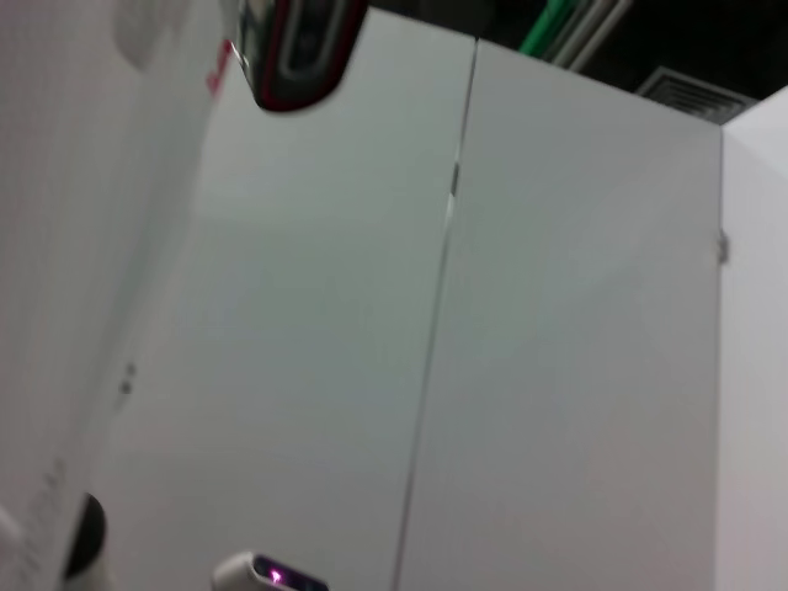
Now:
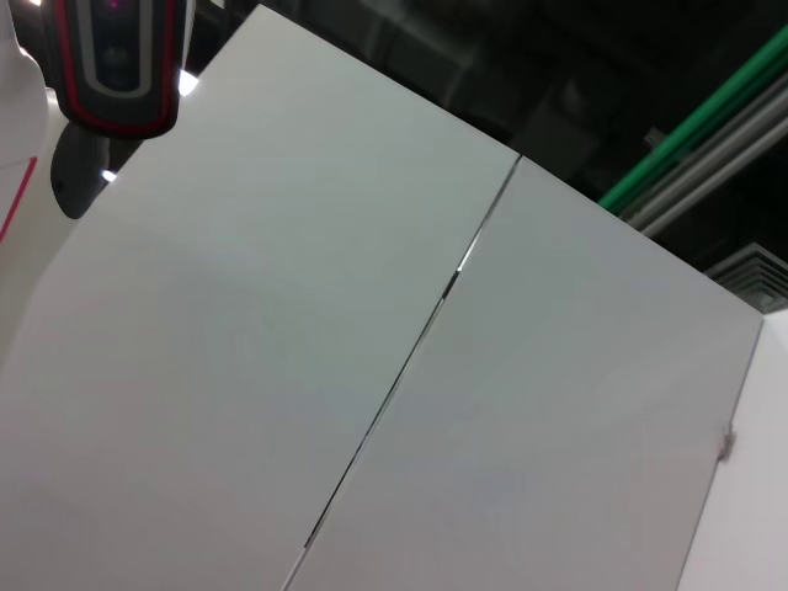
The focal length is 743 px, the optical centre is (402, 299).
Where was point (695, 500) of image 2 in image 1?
[708, 302]
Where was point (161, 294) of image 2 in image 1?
[211, 261]
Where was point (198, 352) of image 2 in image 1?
[263, 302]
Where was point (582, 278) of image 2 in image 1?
[564, 139]
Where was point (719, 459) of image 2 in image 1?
[720, 263]
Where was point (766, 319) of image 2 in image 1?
[724, 130]
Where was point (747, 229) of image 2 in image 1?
[649, 57]
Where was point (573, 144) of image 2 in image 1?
[467, 19]
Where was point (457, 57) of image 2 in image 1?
out of view
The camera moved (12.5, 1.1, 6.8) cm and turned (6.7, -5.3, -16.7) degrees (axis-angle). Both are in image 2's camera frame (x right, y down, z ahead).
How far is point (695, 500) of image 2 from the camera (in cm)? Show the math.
Match in image 1: (708, 302)
Lens distortion: small
Corrected for the turn = (708, 302) rotated by (-6.7, 5.3, 16.7) degrees = (768, 494)
Shift in x = 768 - 695 = 73 px
Pixels from centre = 768 - 402 = 366 px
Depth = (focal length × move right - pixels from centre × move ahead) / shift = (743 × 12.5 - 366 × 6.8) / 73 = (9287.5 - 2488.8) / 73 = 6798.7 / 73 = 93.1 cm
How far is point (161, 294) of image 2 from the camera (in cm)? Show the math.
Match in image 1: (211, 261)
Lens distortion: small
Corrected for the turn = (211, 261) rotated by (-6.7, 5.3, 16.7) degrees = (288, 304)
Shift in x = 288 - 161 = 127 px
Pixels from centre = 288 - 402 = -114 px
Depth = (focal length × move right - pixels from centre × move ahead) / shift = (743 × 12.5 - (-114) × 6.8) / 127 = (9287.5 - (-775.2)) / 127 = 10062.7 / 127 = 79.2 cm
